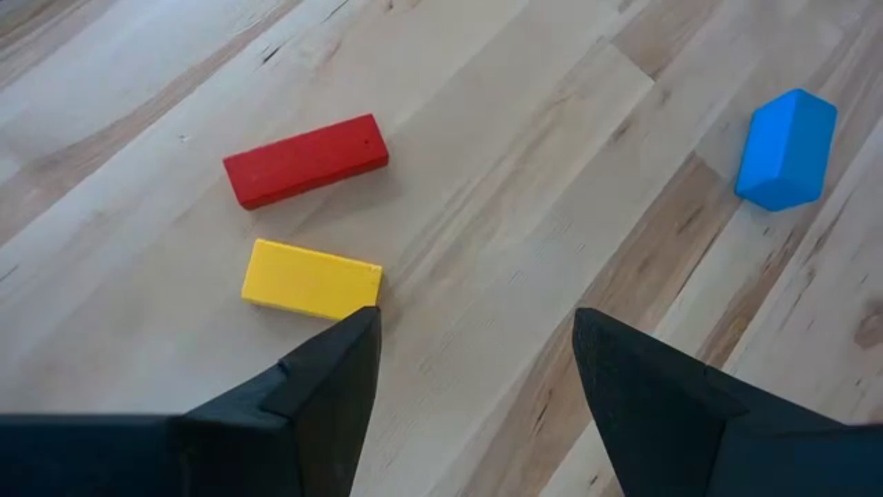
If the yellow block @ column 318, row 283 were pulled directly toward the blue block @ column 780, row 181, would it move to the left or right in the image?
right
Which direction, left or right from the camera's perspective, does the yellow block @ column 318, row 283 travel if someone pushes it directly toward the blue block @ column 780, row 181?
right
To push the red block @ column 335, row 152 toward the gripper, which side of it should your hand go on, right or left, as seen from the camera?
left
